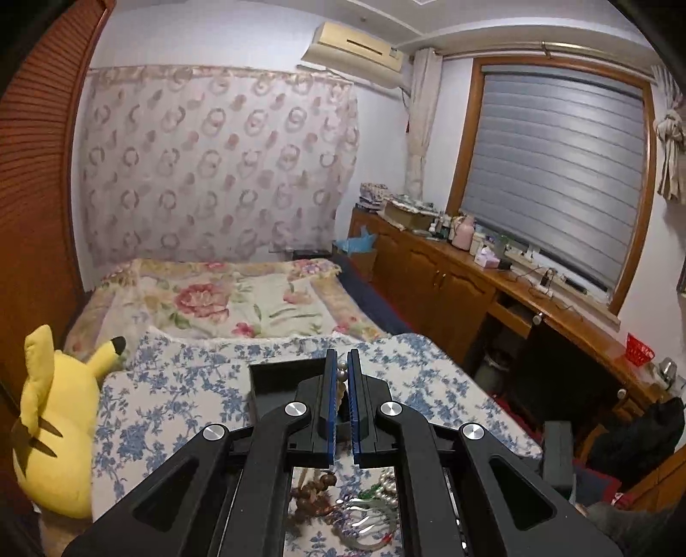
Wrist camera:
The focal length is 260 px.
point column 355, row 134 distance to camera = 199 centimeters.
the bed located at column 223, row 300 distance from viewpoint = 108 centimeters.
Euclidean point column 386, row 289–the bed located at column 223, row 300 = 130 centimeters.
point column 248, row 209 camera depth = 192 centimeters.
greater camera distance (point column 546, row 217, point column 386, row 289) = Point column 386, row 289.
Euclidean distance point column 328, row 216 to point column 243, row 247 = 78 centimeters.
